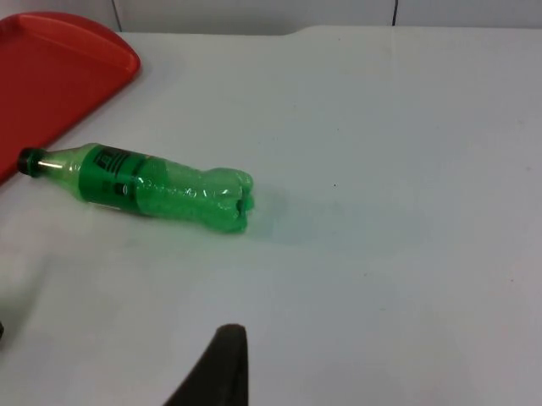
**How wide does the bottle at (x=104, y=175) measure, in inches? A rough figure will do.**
Just about 2 in.

